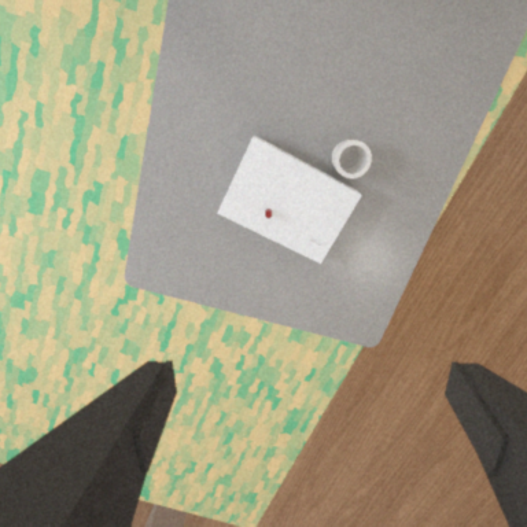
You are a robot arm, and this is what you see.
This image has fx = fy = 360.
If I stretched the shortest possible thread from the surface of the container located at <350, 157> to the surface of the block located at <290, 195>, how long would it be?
~9 mm
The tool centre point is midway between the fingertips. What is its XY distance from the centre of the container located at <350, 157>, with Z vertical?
~90 mm
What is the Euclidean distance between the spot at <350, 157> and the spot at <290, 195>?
~94 mm
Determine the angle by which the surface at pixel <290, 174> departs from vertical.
~90 deg
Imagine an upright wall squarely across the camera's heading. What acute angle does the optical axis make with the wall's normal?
~68 deg
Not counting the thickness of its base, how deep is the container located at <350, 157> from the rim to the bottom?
~37 mm
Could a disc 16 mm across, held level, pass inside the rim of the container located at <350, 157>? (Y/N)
Y
